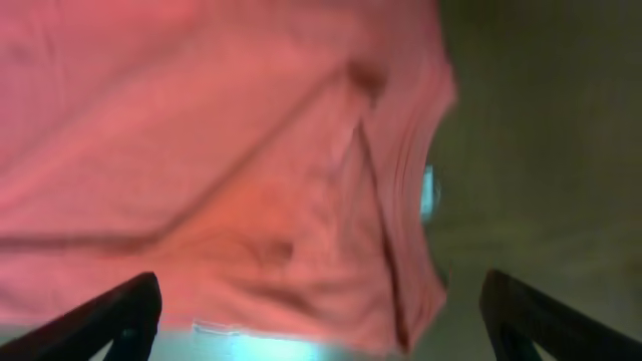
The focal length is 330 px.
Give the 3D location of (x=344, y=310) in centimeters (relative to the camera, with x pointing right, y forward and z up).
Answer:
(2.4, 29.6, -12.0)

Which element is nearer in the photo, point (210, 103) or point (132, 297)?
point (132, 297)

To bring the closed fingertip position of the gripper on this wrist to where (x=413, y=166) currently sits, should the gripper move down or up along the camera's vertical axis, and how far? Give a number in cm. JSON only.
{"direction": "up", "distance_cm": 4.5}

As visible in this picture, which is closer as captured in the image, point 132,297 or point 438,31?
point 132,297

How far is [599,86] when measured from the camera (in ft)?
0.821

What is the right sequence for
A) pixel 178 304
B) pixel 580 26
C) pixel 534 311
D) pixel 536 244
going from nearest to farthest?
pixel 534 311 < pixel 580 26 < pixel 536 244 < pixel 178 304

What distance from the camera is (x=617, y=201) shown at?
0.266m

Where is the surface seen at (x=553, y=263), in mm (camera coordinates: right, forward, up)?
(203, 278, -73)

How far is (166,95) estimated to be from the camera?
0.269 m

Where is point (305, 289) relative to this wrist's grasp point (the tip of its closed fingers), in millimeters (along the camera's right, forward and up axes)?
(-11, 199, -65)

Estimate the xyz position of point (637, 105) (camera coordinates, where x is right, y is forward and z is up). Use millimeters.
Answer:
(249, 252, 57)

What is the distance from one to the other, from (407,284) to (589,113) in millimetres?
201

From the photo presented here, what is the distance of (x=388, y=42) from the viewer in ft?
0.829

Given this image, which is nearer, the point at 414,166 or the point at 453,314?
the point at 414,166

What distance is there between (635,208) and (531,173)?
91 millimetres

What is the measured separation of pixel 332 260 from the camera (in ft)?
0.944

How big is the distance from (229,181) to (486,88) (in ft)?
0.729

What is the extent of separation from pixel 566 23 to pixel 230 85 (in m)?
0.263

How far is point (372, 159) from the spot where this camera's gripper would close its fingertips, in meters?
0.188

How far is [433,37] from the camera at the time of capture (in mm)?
250

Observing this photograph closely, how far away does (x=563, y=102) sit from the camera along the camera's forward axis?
254mm

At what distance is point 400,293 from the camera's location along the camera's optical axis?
11.42 inches

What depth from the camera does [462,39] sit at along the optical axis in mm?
249

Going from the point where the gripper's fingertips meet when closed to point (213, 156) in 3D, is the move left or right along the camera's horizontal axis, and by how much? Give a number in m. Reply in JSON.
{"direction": "left", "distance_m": 0.089}

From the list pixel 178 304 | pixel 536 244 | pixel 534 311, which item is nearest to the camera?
pixel 534 311

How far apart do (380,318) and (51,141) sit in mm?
331

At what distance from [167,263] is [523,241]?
1.033 ft
